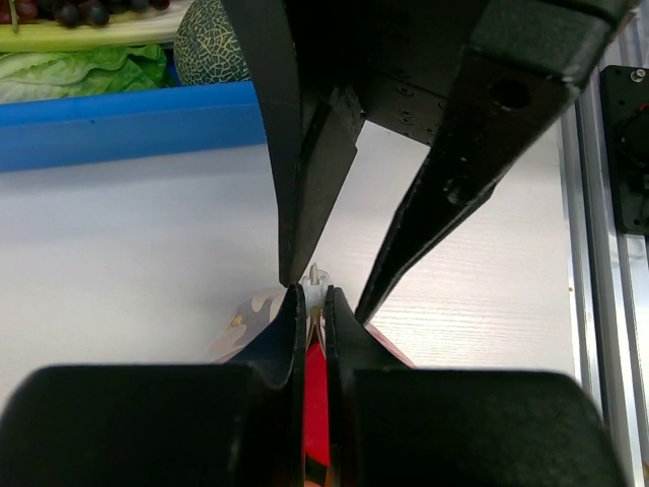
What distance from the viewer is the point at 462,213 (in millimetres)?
110

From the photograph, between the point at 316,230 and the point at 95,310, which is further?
the point at 95,310

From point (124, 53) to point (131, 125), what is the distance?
0.203 feet

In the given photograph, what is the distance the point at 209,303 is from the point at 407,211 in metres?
0.29

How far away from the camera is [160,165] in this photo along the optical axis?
0.40 m

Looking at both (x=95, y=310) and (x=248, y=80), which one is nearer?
(x=248, y=80)

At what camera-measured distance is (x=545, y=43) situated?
65 mm

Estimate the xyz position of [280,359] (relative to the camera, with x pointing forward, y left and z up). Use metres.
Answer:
(0.082, 0.010, -0.023)

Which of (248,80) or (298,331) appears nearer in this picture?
(298,331)

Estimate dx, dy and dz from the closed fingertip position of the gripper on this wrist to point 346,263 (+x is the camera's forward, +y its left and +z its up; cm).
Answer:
(23.5, -2.1, 0.4)

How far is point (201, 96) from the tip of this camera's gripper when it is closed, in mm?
209

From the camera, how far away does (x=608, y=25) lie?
0.06 meters

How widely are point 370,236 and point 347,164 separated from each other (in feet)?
0.75

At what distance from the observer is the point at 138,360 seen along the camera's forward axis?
354mm

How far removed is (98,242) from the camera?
38.0 centimetres

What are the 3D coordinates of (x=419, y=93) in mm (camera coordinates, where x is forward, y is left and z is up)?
(121, -29, 47)

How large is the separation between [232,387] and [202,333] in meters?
0.34

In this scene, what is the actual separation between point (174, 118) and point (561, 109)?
311mm

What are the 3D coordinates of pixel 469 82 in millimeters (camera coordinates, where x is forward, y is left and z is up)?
(76, -28, 32)

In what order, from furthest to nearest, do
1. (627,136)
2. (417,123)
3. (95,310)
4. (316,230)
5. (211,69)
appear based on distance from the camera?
(627,136)
(95,310)
(211,69)
(316,230)
(417,123)

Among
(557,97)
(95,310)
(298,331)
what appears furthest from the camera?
(95,310)

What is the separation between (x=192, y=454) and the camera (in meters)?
0.03

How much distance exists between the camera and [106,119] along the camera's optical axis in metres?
0.29

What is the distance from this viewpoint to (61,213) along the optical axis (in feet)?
1.27

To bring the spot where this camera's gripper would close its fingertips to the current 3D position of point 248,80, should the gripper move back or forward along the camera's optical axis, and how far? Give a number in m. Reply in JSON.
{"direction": "forward", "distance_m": 0.168}

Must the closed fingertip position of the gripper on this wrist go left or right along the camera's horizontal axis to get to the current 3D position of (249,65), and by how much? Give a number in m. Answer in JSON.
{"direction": "left", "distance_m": 0.018}

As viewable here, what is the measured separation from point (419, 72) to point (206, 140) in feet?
1.02
